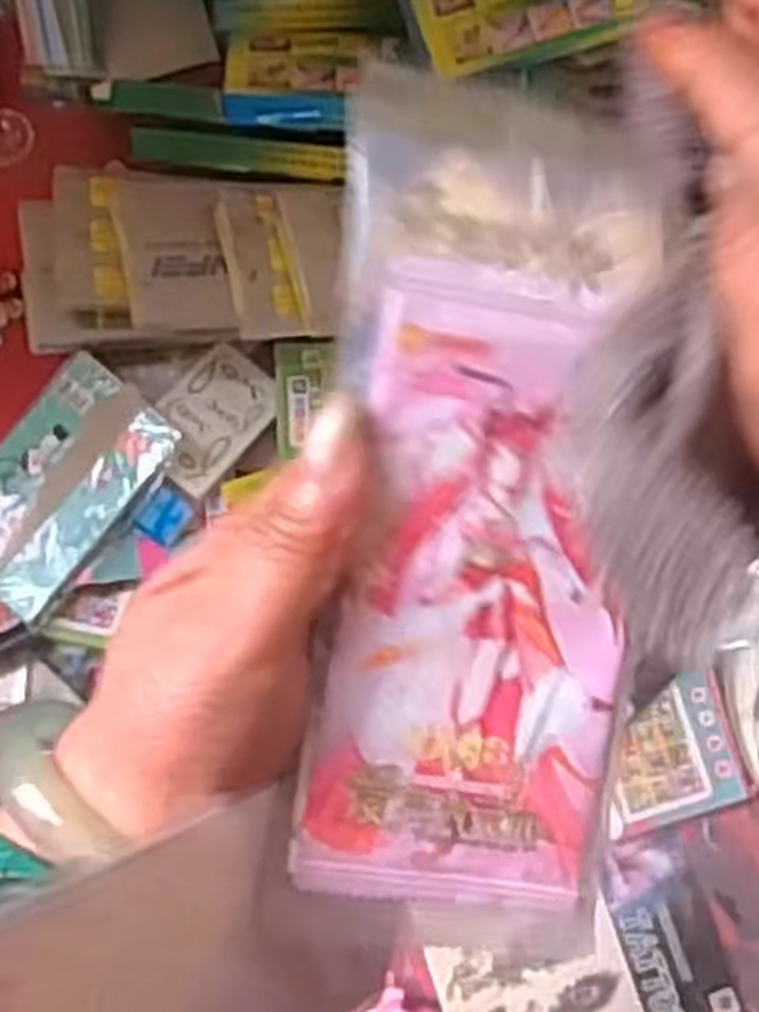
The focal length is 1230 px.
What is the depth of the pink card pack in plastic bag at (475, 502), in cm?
27.3
